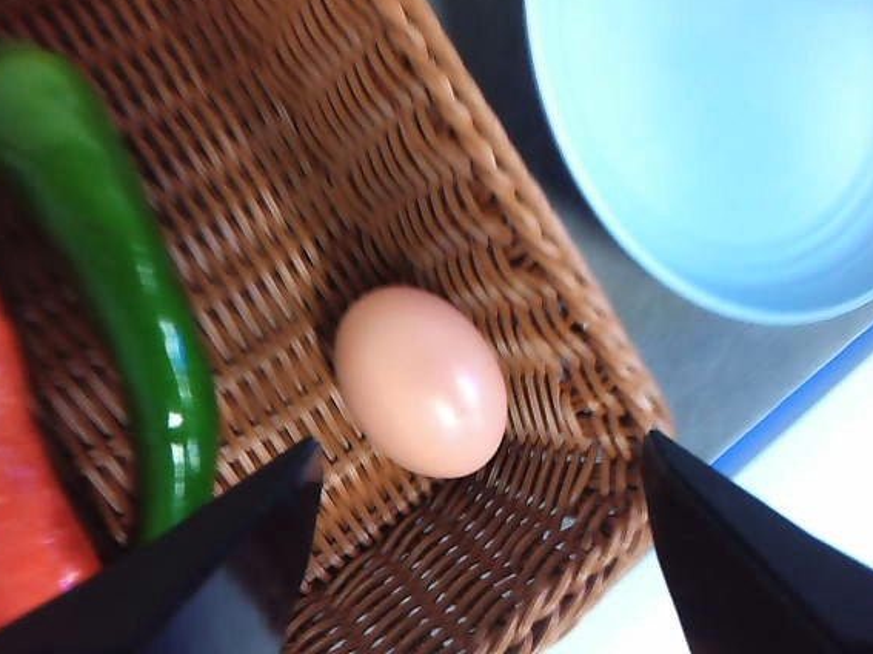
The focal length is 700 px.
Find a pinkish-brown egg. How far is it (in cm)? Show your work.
Position in the image: (419, 376)
Endpoints: (357, 302), (485, 462)
Span in pixels = √((485 - 357)² + (462 - 302)²) = 205 px
Physical span ≈ 5.9 cm
Depth = focal length · physical span / span in pixels = 700 · 5.9 / 205 = 20.1 cm
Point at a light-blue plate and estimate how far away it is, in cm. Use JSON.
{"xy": [752, 76], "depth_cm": 30.5}
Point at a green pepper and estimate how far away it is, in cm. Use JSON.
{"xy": [50, 139], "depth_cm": 17.0}
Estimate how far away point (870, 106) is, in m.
0.325
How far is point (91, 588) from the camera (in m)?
0.076
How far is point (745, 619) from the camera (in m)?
0.086
